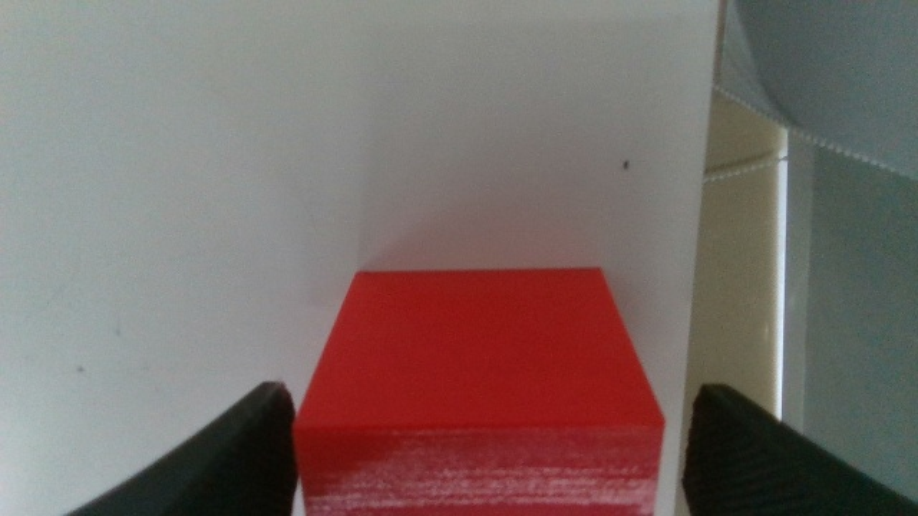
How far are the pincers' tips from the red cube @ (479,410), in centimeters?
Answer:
3.2
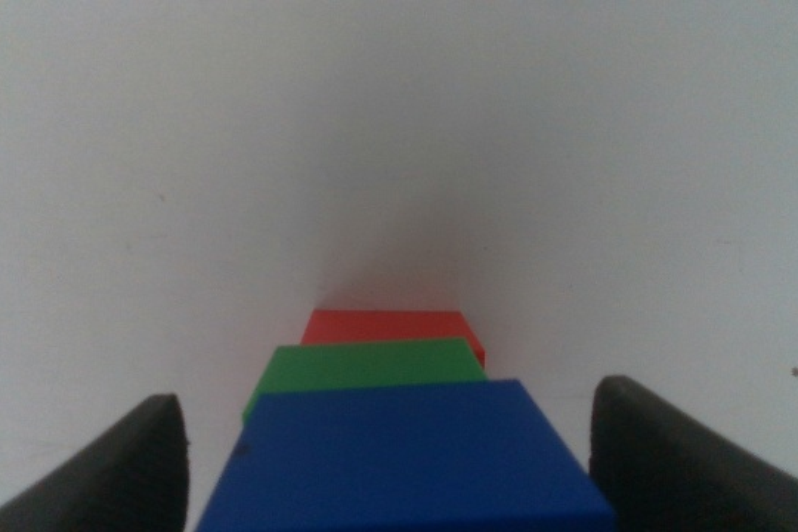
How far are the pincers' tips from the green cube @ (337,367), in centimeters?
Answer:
4.7
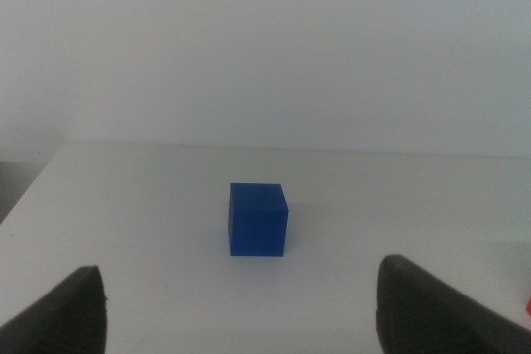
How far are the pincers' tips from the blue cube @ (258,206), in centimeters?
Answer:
27.4
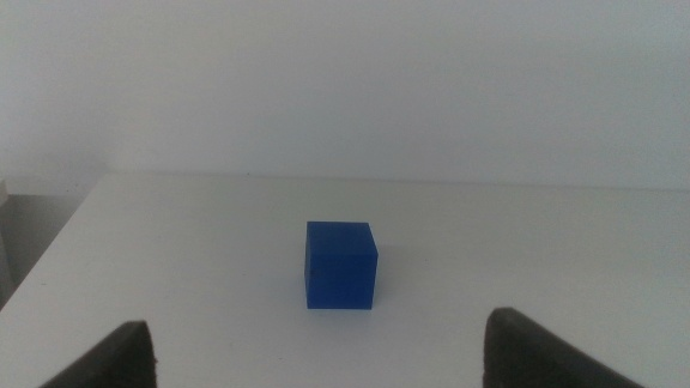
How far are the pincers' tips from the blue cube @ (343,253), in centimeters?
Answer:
26.9
